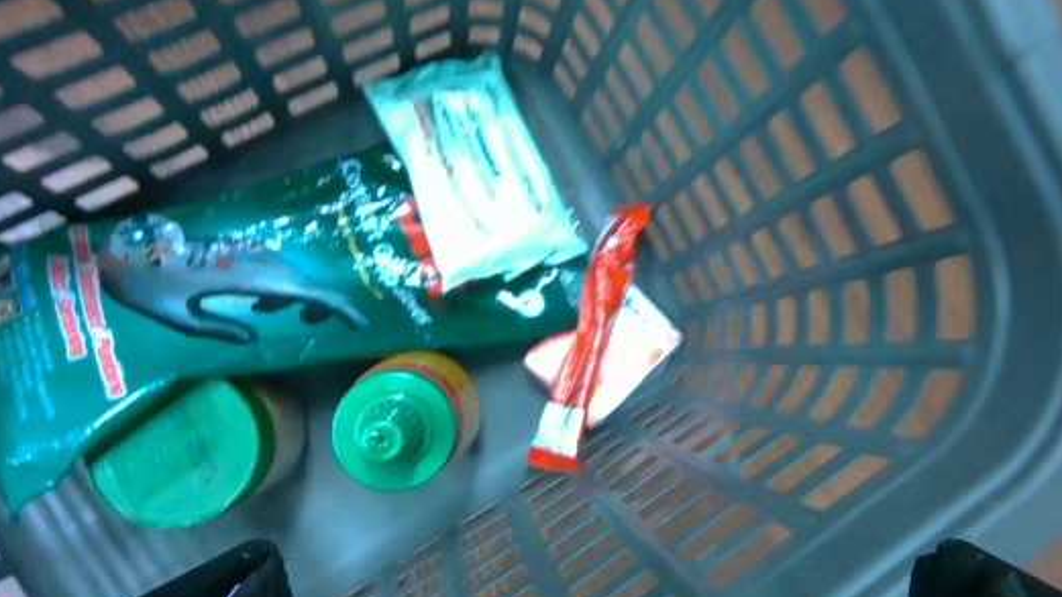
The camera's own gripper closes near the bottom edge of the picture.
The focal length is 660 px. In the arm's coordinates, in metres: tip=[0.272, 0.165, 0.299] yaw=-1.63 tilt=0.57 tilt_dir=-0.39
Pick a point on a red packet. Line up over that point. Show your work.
Red packet: at (553, 455)
Going straight down, the gripper lands at: (506, 438)
Error right in the picture: about 0.021 m
Error up in the picture: about -0.006 m
Picture right, in the arm's axes = (cos(yaw), sin(yaw)) = (cos(-1.63), sin(-1.63)) = (-0.059, -0.998)
Picture up, in the arm's axes = (-sin(yaw), cos(yaw)) = (0.998, -0.059)
Move = error right * picture right + error up * picture up = 0.021 * (-0.059, -0.998) + (-0.006) * (0.998, -0.059) = (-0.007, -0.021) m
New position = tip + move = (0.272, 0.165) + (-0.007, -0.021) = (0.265, 0.144) m
Distance to move = sqrt((-0.007)^2 + (-0.021)^2) = 0.022 m
Already lined up (within 0.02 m)? 0.022 >= 0.02, so no
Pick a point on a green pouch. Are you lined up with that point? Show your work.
Green pouch: at (272, 278)
Going straight down, the gripper lands at: (506, 438)
Error right in the picture: about -0.117 m
Error up in the picture: about 0.079 m
Picture right, in the arm's axes = (cos(yaw), sin(yaw)) = (cos(-1.63), sin(-1.63)) = (-0.059, -0.998)
Picture up, in the arm's axes = (-sin(yaw), cos(yaw)) = (0.998, -0.059)
Move = error right * picture right + error up * picture up = -0.117 * (-0.059, -0.998) + 0.079 * (0.998, -0.059) = (0.086, 0.112) m
New position = tip + move = (0.272, 0.165) + (0.086, 0.112) = (0.358, 0.277) m
Distance to move = sqrt(0.086^2 + 0.112^2) = 0.141 m
Lined up (within 0.02 m)? 0.141 >= 0.02, so no
